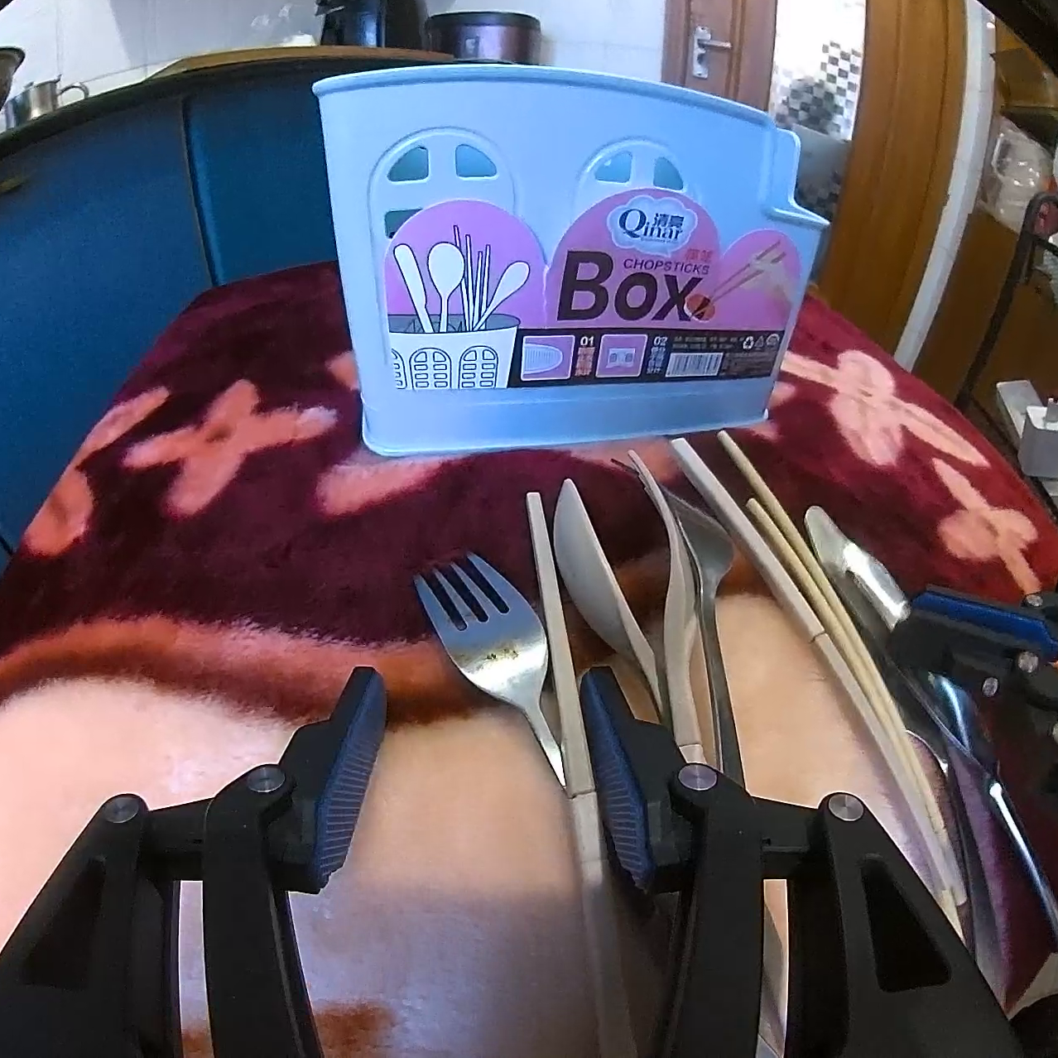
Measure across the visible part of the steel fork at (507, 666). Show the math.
True size: about 2.0 cm
Edge pixels: (479, 690), (545, 635)
Size in pixels = sqrt((545 - 479)^2 + (690 - 635)^2) = 86 px
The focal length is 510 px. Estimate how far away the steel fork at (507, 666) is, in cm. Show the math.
Distance = focal length * true size / size in pixels = 510 * 2.0 / 86 = 11.9 cm
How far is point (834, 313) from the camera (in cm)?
34.6
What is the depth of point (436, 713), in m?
0.117
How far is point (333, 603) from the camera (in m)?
0.139
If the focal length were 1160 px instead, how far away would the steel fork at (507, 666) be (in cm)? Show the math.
Distance = focal length * true size / size in pixels = 1160 * 2.0 / 86 = 27.0 cm
